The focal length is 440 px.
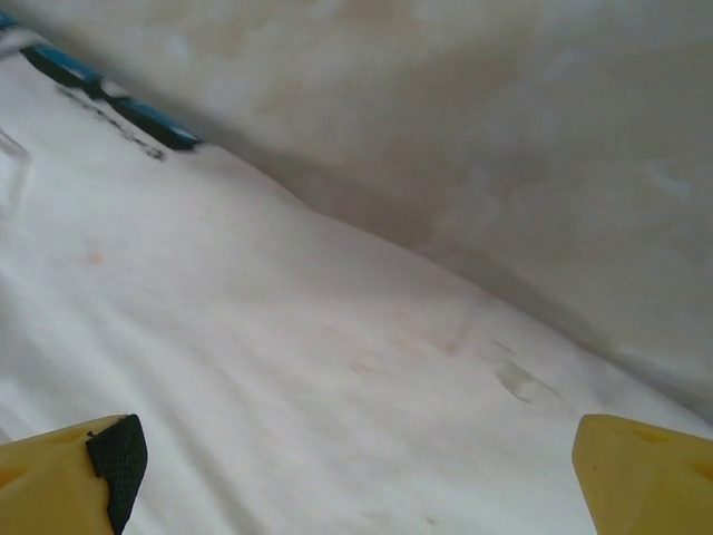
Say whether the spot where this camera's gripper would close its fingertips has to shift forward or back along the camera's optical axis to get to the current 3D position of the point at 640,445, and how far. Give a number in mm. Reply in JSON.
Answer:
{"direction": "back", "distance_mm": 19}

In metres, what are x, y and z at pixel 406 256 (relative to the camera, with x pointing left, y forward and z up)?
(-0.020, 0.177, 0.006)

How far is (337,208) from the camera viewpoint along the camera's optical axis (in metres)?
0.188

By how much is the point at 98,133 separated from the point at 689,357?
280 mm

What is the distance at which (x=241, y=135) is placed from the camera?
20.5 centimetres

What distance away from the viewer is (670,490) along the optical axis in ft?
0.217

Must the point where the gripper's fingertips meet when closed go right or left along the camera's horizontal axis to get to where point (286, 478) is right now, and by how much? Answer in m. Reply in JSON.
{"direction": "left", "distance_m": 0.029}

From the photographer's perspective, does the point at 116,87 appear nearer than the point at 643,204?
No

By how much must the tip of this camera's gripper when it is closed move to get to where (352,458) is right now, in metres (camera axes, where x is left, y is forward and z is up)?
(0.002, 0.078, -0.038)

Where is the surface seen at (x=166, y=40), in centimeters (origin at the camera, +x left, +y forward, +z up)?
(9.9, 22.5, 12.0)

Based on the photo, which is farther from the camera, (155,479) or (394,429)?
(155,479)

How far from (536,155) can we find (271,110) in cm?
11.8

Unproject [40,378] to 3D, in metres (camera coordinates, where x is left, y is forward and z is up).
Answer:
(0.159, 0.218, -0.053)

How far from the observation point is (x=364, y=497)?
168mm

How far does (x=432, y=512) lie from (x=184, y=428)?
11.1cm

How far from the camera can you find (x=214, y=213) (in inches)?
8.01

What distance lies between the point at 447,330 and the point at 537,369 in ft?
0.114

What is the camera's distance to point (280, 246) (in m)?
0.192

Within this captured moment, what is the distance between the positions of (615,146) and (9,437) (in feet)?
1.001

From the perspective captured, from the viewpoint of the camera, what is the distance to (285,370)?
0.184 m

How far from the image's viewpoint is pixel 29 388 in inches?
8.62

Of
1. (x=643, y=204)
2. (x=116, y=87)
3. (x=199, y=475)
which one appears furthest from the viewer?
(x=116, y=87)

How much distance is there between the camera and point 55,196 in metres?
0.231

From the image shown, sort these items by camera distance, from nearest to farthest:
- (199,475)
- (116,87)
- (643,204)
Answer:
(643,204) → (199,475) → (116,87)

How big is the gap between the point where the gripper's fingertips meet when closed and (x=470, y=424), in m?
0.083

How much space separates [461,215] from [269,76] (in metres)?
0.113

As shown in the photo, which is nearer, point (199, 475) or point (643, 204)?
point (643, 204)
